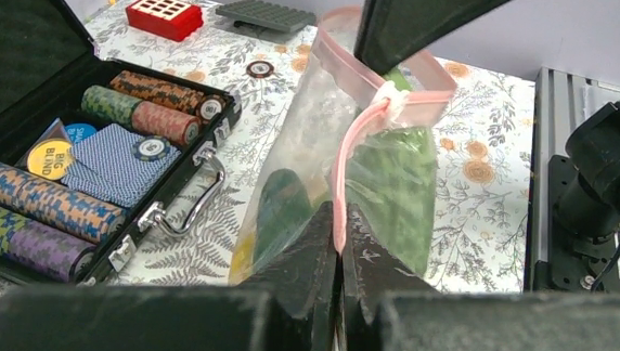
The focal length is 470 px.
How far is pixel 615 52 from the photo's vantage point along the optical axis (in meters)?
0.67

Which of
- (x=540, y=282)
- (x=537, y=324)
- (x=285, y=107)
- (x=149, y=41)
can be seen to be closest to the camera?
(x=537, y=324)

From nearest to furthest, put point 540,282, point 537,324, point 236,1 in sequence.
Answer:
point 537,324, point 540,282, point 236,1

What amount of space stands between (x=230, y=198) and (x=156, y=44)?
335 mm

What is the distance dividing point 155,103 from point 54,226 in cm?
18.3

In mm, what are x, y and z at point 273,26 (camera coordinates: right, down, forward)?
(-56, -233, 724)

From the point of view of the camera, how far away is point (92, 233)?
0.45 meters

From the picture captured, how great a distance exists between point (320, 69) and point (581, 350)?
0.585ft

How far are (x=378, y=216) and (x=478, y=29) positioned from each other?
63.8cm

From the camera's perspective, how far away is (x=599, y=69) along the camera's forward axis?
69.5cm

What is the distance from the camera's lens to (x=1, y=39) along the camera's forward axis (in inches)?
21.78

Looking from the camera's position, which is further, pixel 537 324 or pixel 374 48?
pixel 374 48

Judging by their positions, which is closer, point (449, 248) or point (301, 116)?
point (301, 116)

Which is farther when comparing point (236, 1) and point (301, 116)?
point (236, 1)

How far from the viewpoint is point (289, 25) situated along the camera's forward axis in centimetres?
72.5

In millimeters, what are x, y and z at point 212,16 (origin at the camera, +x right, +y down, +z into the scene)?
(-162, -267, 785)

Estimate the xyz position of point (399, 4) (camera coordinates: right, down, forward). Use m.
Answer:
(0.036, -0.069, 0.182)

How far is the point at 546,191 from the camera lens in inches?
21.11

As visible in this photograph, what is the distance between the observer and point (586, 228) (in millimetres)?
477

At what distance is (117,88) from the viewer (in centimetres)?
59.9

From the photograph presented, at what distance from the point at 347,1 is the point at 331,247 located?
2.435 ft

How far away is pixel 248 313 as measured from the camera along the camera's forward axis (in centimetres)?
3.5

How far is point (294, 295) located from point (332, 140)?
112 mm
